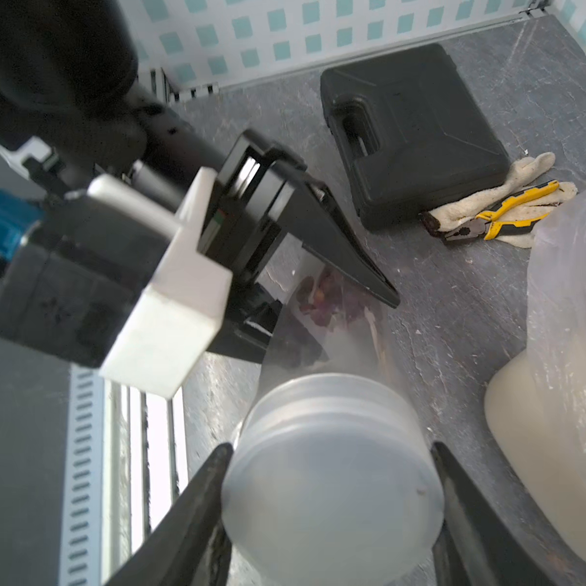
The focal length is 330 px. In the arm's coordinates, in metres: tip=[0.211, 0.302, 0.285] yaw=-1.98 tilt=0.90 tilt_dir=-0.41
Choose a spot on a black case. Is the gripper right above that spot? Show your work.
Black case: at (423, 153)
Spot straight below the gripper: (335, 471)
Error right in the picture: about 0.108 m
Error up in the picture: about 0.314 m
Picture right, in the arm's axes = (cos(yaw), sin(yaw)) = (cos(-1.98), sin(-1.98)) = (-0.398, -0.917)
Picture up, in the arm's axes = (-sin(yaw), cos(yaw)) = (0.917, -0.398)
Move = error right * picture right + error up * picture up = 0.108 * (-0.398, -0.917) + 0.314 * (0.917, -0.398) = (0.245, -0.224) m
New position = tip + move = (0.211, 0.302) + (0.245, -0.224) = (0.456, 0.078) m
Length of the move = sqrt(0.245^2 + (-0.224)^2) = 0.332 m
Lined up (within 0.02 m)? 0.332 >= 0.02, so no
